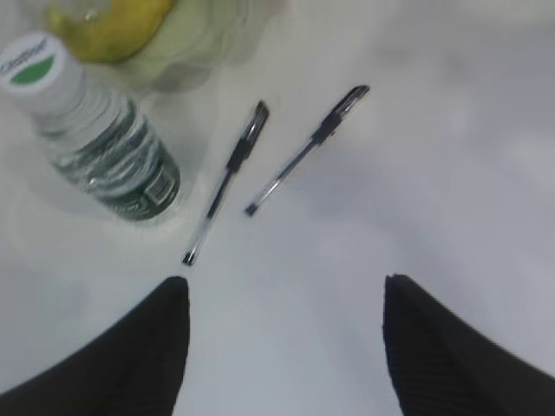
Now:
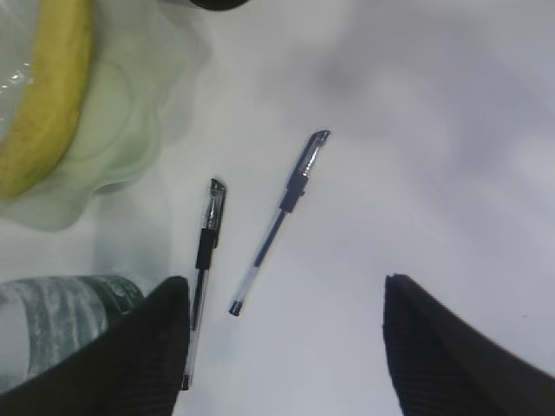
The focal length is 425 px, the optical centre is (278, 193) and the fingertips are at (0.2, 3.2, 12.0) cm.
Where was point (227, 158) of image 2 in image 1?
[277, 89]
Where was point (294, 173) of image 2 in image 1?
[331, 114]
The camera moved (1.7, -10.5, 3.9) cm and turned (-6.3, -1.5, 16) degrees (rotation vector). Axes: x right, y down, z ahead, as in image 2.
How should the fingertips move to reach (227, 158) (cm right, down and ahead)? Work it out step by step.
Same point in image 1: (277, 89)
Lens distortion: small
With the camera's turn undone = (277, 89) rotated by (6.3, 1.5, -16) degrees = (252, 42)
Disparity in y = 42 - 158 = -116 px
Pixels from centre = 42 - 193 = -151 px
Depth = (focal length * move down - pixels from centre * move ahead) / disparity = (425 * (-10.5) - (-151) * 3.9) / (-116) = (-4462.5 - (-588.9)) / (-116) = -3873.6 / (-116) = 33.4 cm
Right of the camera = (x - centre x) * depth / focal length = (227 - 278) * 33.4 / 425 = -4.0 cm
Down from the camera = (y - centre y) * depth / focal length = (158 - 193) * 33.4 / 425 = -2.8 cm
Offset = (right, down, depth) - fingertips = (-4.0, -2.8, 33.4) - (0.2, 3.2, 12.0) = (-4.2, -6.0, 21.4) cm
Would closing now pinch that exact spot? no
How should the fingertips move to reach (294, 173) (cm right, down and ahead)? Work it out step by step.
Same point in image 1: (331, 114)
Lens distortion: small
With the camera's turn undone = (331, 114) rotated by (6.3, 1.5, -16) degrees = (313, 51)
Disparity in y = 51 - 173 = -122 px
Pixels from centre = 51 - 193 = -142 px
Depth = (focal length * move down - pixels from centre * move ahead) / disparity = (425 * (-10.5) - (-142) * 3.9) / (-122) = (-4462.5 - (-553.8)) / (-122) = -3908.7 / (-122) = 32.0 cm
Right of the camera = (x - centre x) * depth / focal length = (294 - 278) * 32.0 / 425 = 1.2 cm
Down from the camera = (y - centre y) * depth / focal length = (173 - 193) * 32.0 / 425 = -1.5 cm
Offset = (right, down, depth) - fingertips = (1.2, -1.5, 32.0) - (0.2, 3.2, 12.0) = (1.0, -4.7, 20.0) cm
Would closing now pinch that exact spot? no
